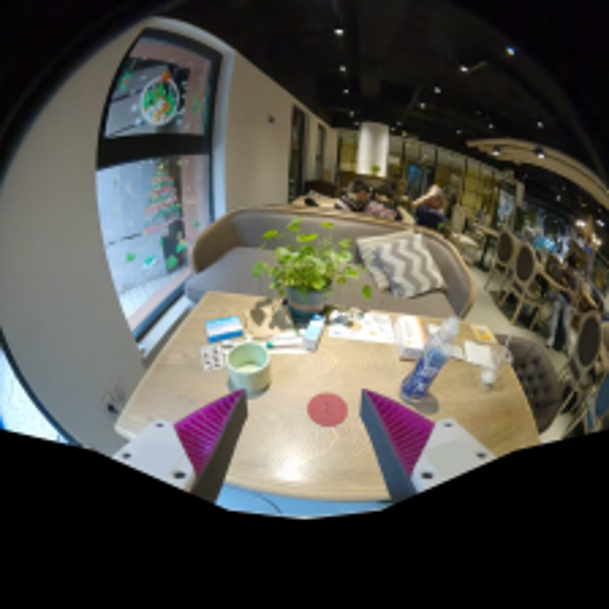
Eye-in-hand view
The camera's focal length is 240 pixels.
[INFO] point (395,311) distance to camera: 1.240 metres
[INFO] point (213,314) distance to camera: 0.768 metres
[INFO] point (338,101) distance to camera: 3.792 metres
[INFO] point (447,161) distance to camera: 4.695 metres
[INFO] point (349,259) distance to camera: 0.688 metres
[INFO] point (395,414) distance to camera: 0.110 metres
